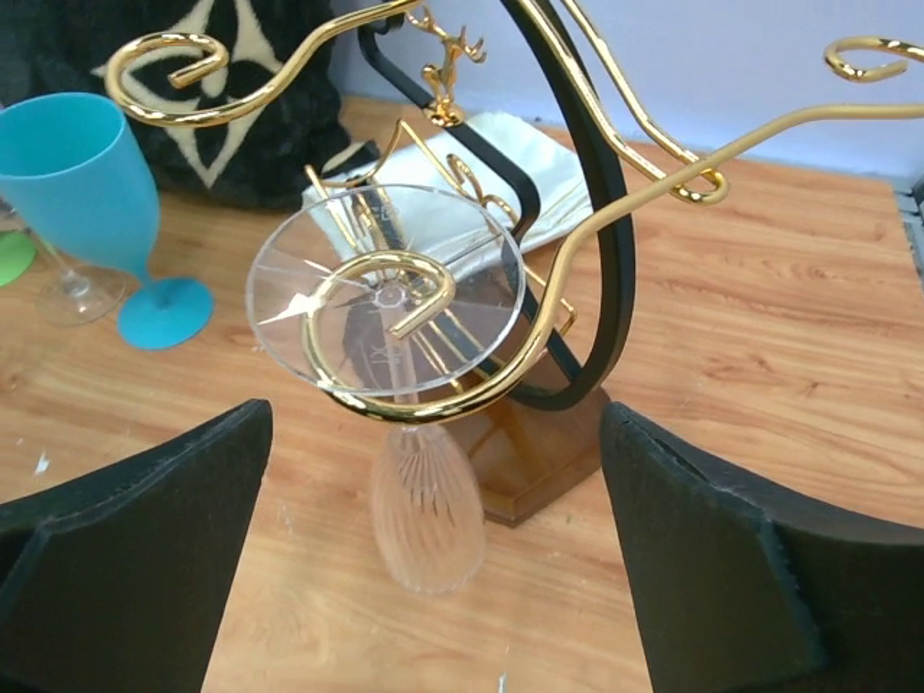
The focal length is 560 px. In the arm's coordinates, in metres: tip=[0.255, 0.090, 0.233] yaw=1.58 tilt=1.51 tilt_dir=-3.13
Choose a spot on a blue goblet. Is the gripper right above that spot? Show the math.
Blue goblet: at (75, 173)
Spot straight below the gripper: (441, 605)
Offset right in the picture ≈ -0.201 m
Offset up in the picture ≈ 0.181 m
Picture right, in the arm's axes = (cos(yaw), sin(yaw)) = (cos(1.58), sin(1.58)) = (-0.009, 1.000)
Picture up, in the arm's axes = (-sin(yaw), cos(yaw)) = (-1.000, -0.009)
Move = offset right × picture right + offset up × picture up = -0.201 × (-0.009, 1.000) + 0.181 × (-1.000, -0.009) = (-0.179, -0.203) m
New position = tip + move = (0.255, 0.090) + (-0.179, -0.203) = (0.076, -0.113) m
Distance to move = √((-0.179)² + (-0.203)²) = 0.271 m
Lined up (within 0.02 m)? 0.271 ≥ 0.02, so no
